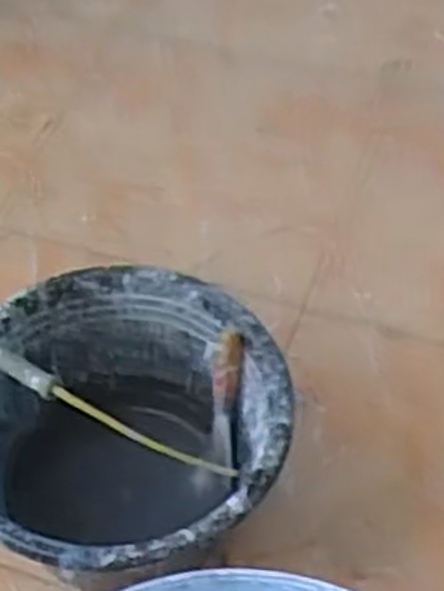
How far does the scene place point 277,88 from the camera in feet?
4.379

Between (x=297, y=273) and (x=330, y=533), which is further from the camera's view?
(x=297, y=273)

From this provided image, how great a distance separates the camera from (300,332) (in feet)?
3.649

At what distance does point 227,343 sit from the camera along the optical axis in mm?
881

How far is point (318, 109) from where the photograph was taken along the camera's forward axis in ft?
4.296

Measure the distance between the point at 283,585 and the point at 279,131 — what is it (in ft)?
2.739

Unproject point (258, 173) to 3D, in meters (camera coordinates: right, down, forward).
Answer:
(0.043, -0.147, 1.256)

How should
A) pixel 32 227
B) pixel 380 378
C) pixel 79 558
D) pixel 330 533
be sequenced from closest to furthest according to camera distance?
1. pixel 79 558
2. pixel 330 533
3. pixel 380 378
4. pixel 32 227

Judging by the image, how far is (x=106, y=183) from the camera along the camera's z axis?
1.247 metres

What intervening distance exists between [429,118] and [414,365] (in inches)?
15.39

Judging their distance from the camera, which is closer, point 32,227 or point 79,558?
point 79,558

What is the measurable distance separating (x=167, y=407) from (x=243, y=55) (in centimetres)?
57.2

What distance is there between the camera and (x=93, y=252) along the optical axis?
3.920 ft

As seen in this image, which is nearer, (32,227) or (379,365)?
(379,365)

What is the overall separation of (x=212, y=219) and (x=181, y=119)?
0.554 feet

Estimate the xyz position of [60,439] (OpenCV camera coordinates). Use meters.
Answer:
(-0.153, 0.137, 0.939)

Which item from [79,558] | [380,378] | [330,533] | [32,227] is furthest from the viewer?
[32,227]

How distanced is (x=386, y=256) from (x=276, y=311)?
0.512 feet

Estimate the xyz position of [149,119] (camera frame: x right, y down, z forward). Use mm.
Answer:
(-93, -221, 1305)

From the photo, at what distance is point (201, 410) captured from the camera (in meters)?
1.007

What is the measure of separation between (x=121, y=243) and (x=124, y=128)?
185 mm

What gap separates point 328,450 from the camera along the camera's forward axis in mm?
1007

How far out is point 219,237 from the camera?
1185 mm
